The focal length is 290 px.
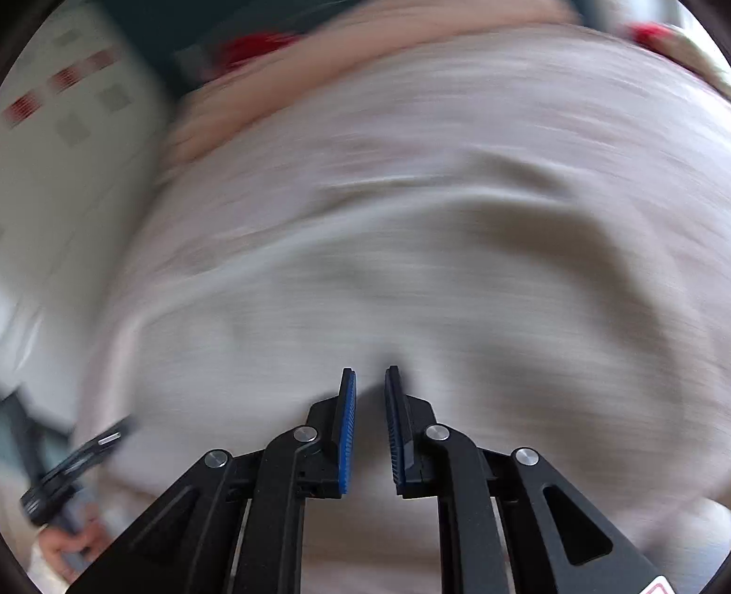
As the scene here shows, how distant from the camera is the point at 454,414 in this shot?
0.147m

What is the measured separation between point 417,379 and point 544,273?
0.109 meters

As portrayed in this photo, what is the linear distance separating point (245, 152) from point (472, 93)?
52.7 centimetres

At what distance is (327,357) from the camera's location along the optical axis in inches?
7.92

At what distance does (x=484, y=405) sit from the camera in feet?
0.469

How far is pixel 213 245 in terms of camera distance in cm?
37.9

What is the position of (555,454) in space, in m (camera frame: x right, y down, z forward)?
(0.100, 0.082, 0.112)

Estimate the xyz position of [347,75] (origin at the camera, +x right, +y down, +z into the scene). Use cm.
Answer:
(-5.7, -68.4, 70.7)

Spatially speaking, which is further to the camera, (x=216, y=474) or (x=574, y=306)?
(x=574, y=306)

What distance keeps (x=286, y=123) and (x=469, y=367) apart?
2.296 ft

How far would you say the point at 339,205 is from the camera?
298mm

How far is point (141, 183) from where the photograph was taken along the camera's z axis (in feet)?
4.149

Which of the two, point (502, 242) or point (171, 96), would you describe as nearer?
point (502, 242)

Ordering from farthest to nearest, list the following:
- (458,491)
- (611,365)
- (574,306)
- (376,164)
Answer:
(376,164) > (574,306) > (611,365) > (458,491)

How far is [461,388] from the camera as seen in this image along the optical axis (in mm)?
153

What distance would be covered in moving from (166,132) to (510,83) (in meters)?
2.168

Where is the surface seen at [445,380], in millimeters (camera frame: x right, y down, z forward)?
(46, 48, 160)

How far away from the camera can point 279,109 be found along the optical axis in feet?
2.483

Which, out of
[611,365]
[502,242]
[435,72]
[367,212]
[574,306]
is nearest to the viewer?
[611,365]

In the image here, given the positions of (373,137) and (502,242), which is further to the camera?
(373,137)

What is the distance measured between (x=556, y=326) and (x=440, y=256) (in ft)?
0.324

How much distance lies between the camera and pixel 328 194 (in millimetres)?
320

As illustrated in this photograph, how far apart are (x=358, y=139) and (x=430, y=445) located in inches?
16.14
